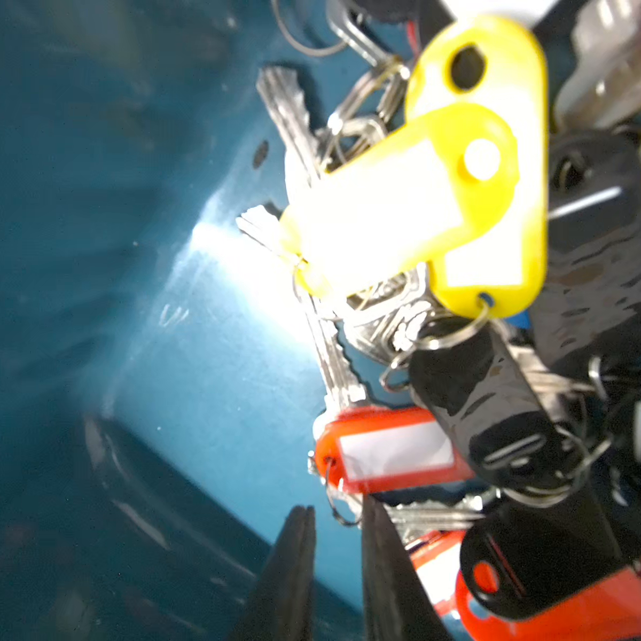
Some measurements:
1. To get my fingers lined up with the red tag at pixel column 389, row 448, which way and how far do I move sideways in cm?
right 1.3
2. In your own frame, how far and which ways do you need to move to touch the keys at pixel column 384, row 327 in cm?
right 1.0 / up 4.6 / forward 1.6
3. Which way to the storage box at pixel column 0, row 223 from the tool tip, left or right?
left
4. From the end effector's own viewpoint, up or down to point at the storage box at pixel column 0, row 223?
up
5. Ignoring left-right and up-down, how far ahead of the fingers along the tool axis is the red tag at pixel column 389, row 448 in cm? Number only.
1.1
